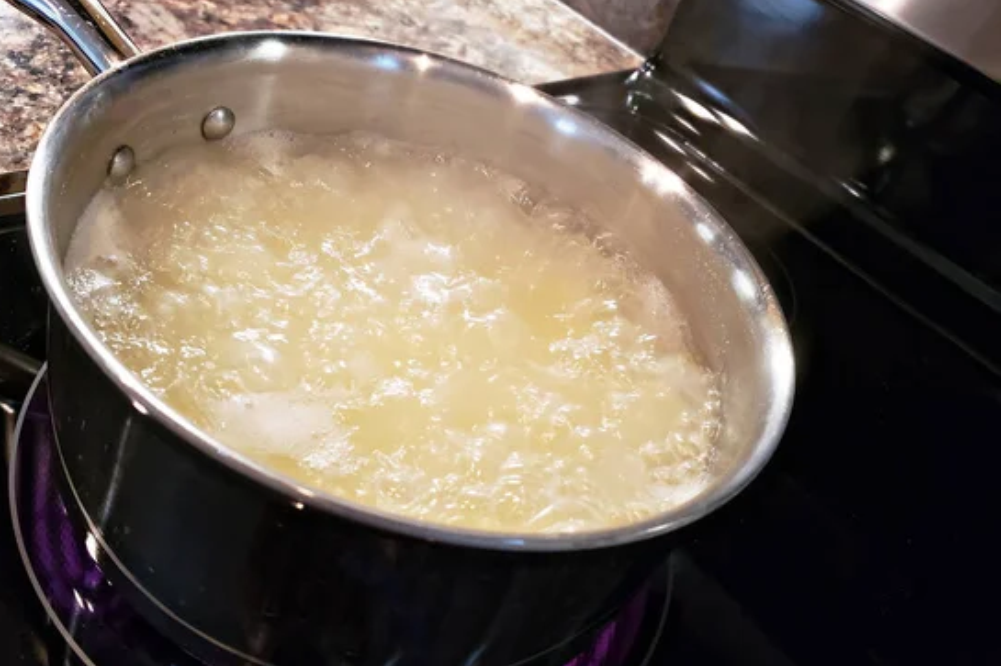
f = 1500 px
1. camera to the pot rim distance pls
35.7cm
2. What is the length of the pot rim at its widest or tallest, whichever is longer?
20.0cm
